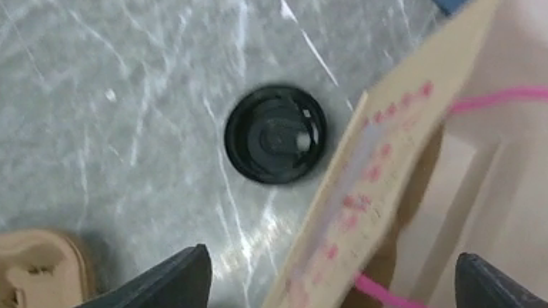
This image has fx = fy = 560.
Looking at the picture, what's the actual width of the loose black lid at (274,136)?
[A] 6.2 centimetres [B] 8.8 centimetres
B
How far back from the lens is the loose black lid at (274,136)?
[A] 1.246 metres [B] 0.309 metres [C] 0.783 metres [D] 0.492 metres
D
